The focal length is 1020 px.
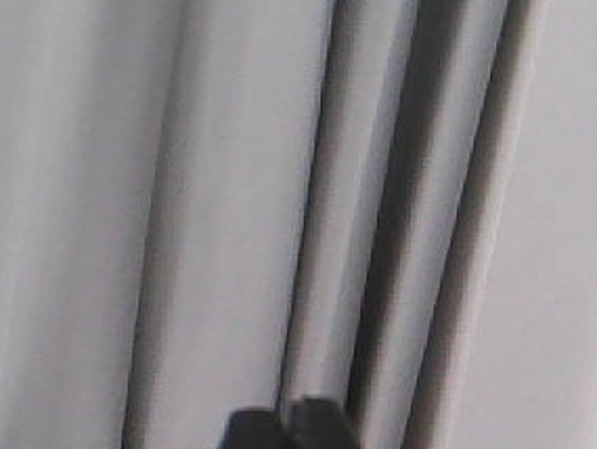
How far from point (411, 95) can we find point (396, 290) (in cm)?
15.0

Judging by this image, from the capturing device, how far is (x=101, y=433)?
2.498 ft

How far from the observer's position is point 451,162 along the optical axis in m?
0.780

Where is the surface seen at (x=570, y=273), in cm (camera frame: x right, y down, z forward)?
(21.0, 3.8, 79.4)

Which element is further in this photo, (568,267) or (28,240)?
(568,267)

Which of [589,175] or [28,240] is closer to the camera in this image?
[28,240]

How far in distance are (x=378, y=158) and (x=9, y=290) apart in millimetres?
288

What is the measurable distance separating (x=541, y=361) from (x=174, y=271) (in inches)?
11.47

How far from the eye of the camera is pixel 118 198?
0.745 metres

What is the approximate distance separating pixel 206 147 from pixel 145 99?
6.0 cm

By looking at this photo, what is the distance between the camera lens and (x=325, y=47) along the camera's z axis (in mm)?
745

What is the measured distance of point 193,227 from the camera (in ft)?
2.547

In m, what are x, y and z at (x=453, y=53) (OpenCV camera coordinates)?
(0.117, -0.129, 0.774)

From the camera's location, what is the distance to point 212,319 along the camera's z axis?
773 millimetres

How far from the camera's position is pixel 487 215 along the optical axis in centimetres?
78.7

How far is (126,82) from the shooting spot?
0.737m
